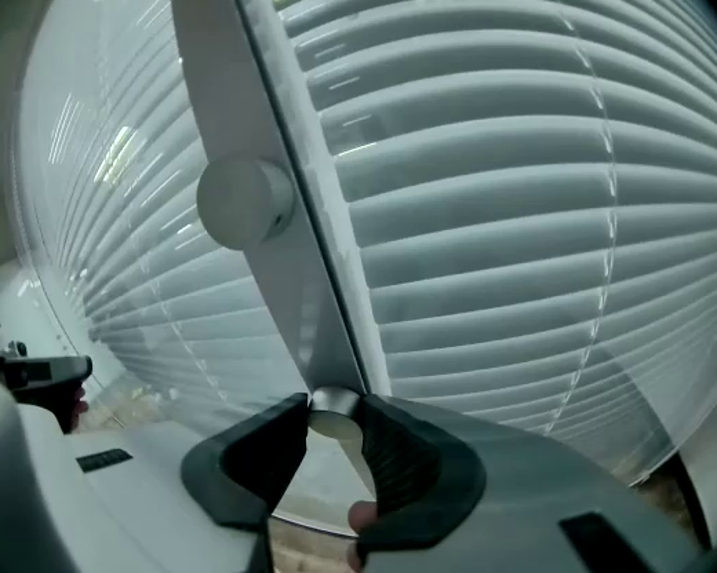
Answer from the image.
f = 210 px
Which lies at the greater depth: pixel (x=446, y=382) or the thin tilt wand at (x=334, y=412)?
Pixel (x=446, y=382)
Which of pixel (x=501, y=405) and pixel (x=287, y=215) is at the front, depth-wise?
Pixel (x=287, y=215)
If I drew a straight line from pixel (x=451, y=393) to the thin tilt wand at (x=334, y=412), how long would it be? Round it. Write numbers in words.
Eight centimetres
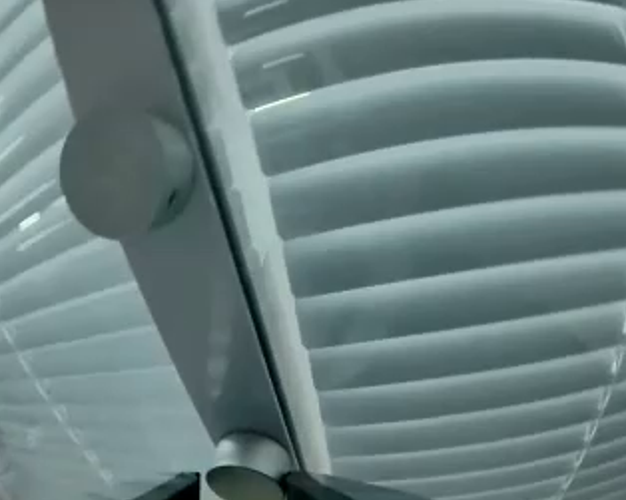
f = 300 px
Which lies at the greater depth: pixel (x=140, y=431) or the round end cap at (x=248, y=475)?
Pixel (x=140, y=431)
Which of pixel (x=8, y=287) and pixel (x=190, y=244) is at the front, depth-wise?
Pixel (x=190, y=244)
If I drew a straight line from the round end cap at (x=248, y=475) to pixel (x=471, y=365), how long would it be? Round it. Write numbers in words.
Nine centimetres
